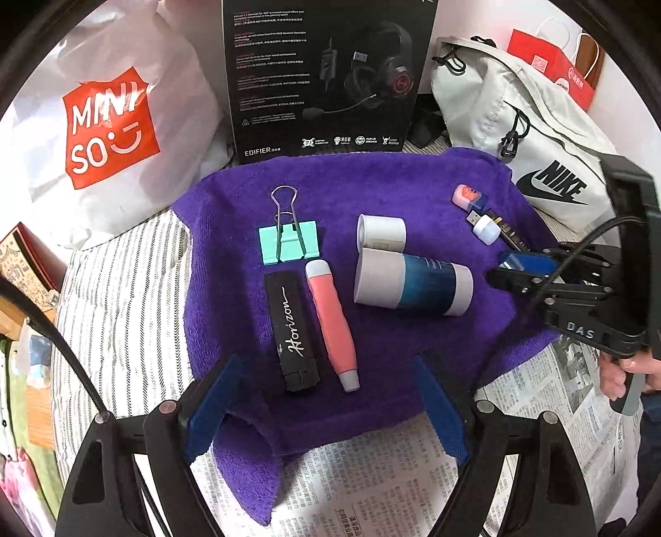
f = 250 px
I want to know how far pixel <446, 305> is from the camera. 14.7 centimetres
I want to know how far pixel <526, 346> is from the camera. 14.9 centimetres
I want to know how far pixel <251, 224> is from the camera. 19.8 centimetres
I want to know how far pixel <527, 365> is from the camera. 15.4 centimetres
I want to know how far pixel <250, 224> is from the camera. 19.7 centimetres
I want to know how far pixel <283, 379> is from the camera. 13.7 centimetres
